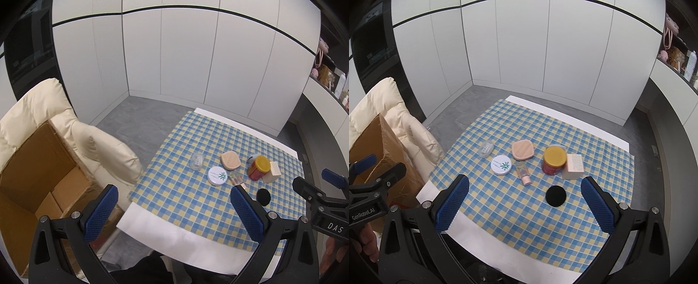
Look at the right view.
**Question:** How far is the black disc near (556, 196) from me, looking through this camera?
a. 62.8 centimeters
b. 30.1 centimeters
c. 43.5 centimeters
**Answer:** b. 30.1 centimeters

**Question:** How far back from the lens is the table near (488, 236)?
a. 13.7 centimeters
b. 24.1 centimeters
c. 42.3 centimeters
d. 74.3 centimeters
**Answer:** b. 24.1 centimeters

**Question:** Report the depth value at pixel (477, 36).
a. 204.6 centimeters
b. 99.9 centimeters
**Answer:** b. 99.9 centimeters

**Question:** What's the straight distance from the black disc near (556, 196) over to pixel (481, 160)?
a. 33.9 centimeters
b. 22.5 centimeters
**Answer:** b. 22.5 centimeters

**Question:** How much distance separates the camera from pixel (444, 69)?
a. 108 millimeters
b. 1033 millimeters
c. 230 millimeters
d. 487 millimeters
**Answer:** b. 1033 millimeters

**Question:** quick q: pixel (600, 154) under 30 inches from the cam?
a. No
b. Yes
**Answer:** b. Yes

